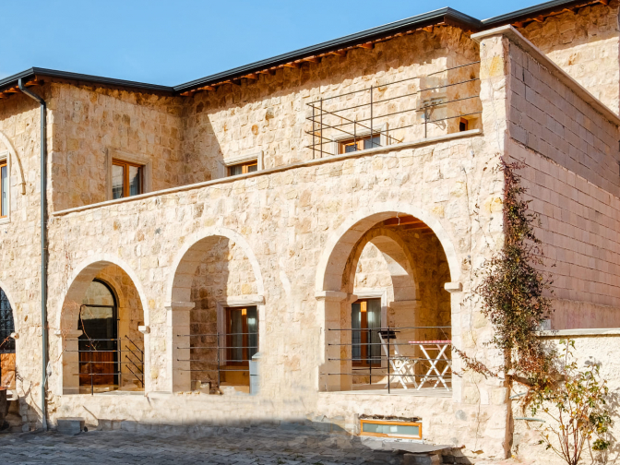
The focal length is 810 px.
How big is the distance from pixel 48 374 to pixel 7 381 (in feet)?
6.25

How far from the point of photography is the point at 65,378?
15.3 meters

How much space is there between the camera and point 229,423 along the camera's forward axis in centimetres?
1231

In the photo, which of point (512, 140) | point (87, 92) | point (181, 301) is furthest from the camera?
point (87, 92)

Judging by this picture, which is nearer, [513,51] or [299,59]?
[513,51]

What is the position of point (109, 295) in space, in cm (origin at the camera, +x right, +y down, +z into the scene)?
(-428, 135, 1708)

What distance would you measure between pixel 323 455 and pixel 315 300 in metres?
2.20

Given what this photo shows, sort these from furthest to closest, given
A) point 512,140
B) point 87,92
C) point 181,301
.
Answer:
point 87,92 → point 181,301 → point 512,140

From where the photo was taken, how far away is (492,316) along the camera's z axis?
388 inches

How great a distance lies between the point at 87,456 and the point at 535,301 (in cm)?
679

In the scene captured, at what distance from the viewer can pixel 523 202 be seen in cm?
992

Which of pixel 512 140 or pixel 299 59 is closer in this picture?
pixel 512 140

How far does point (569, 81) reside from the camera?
11215mm

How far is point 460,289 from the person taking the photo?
1011 centimetres

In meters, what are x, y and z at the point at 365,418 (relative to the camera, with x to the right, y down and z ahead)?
(0.75, 2.51, 10.93)

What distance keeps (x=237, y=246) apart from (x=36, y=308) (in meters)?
4.18

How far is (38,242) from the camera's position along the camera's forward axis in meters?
15.9

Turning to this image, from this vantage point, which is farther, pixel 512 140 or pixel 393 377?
pixel 393 377

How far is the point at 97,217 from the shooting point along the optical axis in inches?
585

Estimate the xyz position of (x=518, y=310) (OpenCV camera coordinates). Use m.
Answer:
(2.47, 0.93, 9.70)

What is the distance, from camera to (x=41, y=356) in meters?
15.5

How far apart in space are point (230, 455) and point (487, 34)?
253 inches

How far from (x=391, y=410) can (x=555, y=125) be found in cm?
440
